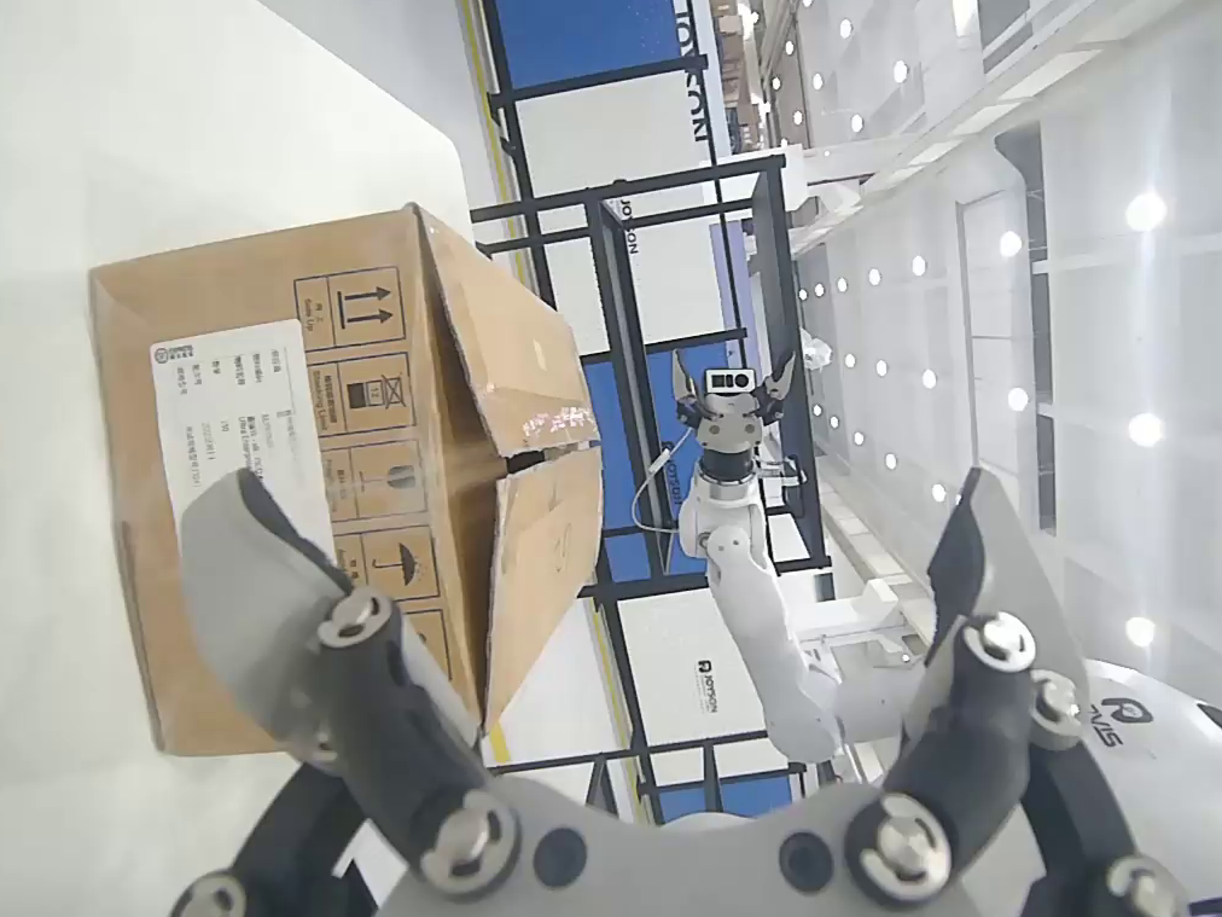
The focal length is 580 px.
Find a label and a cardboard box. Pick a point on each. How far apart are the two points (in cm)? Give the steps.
Label: pixel (232, 394), depth: about 24.6 cm
Cardboard box: pixel (372, 363), depth: about 25.0 cm
Difference across the image: about 6.3 cm
Depth difference = 25.0 - 24.6 = 0.4 cm
Distance = sqrt(difference across the image^2 + depth difference^2) = sqrt(6.3^2 + 0.4^2) = 6.3 cm
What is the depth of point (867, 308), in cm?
721.5
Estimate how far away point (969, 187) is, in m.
5.712
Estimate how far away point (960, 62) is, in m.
4.859
